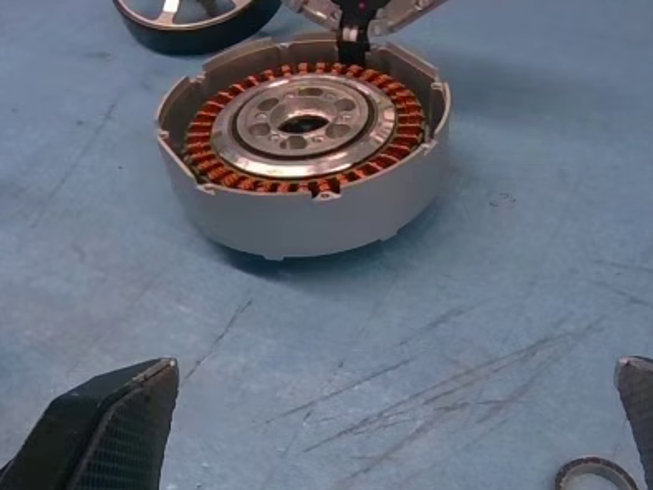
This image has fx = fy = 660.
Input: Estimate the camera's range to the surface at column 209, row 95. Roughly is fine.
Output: In camera coordinates, the surface at column 209, row 95 has a depth of 24 cm.
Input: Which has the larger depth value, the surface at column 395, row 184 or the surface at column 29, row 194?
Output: Between the surface at column 395, row 184 and the surface at column 29, row 194, the one lying at greater depth is the surface at column 29, row 194.
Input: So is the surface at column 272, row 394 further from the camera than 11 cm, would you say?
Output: Yes
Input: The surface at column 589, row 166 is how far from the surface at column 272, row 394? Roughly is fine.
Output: Measured in 3D, the distance from the surface at column 272, row 394 to the surface at column 589, row 166 is 14 cm.
